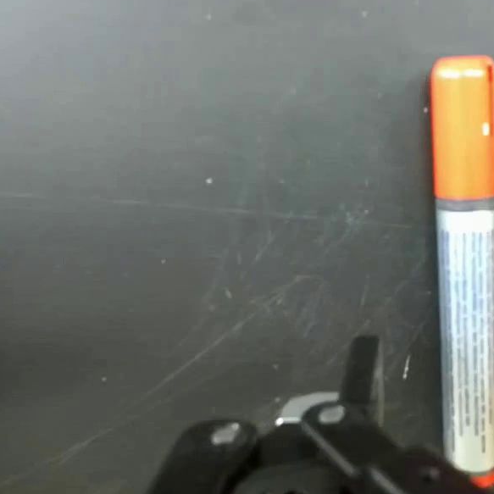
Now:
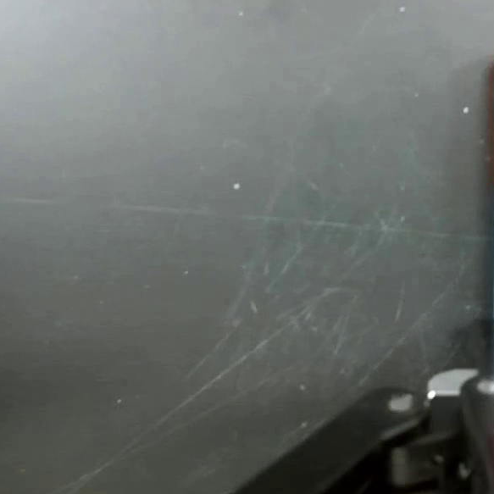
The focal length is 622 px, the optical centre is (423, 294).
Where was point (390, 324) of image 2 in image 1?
[356, 309]
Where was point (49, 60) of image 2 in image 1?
[24, 60]
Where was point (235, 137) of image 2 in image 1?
[206, 134]
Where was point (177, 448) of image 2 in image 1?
[160, 422]
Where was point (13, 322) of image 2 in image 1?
[0, 307]
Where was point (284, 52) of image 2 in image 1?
[251, 54]
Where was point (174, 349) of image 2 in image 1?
[155, 332]
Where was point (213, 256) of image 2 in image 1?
[189, 246]
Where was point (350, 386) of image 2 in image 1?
[320, 365]
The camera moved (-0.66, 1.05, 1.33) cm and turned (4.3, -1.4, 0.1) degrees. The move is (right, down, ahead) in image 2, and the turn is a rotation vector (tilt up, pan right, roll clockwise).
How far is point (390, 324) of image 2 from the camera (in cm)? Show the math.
Same point in image 1: (356, 309)
Lens distortion: small
Corrected for the turn = (356, 309) rotated by (-4.3, 1.4, -0.1) degrees = (371, 356)
Shift in y = 356 - 324 = 32 px
Pixels from centre = 356 - 294 = 62 px
Depth = (focal length × move down - pixels from centre × move ahead) / shift = (622 × 1.05 - 62 × 1.33) / 32 = (653.1 - 82.46) / 32 = 570.64 / 32 = 17.8 cm
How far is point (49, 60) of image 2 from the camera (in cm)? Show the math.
Same point in image 1: (24, 60)
Lens distortion: small
Corrected for the turn = (24, 60) rotated by (-4.3, 1.4, -0.1) degrees = (54, 116)
Shift in y = 116 - 60 = 56 px
Pixels from centre = 116 - 294 = -178 px
Depth = (focal length × move down - pixels from centre × move ahead) / shift = (622 × 1.05 - (-178) × 1.33) / 56 = (653.1 - (-236.74)) / 56 = 889.84 / 56 = 15.9 cm
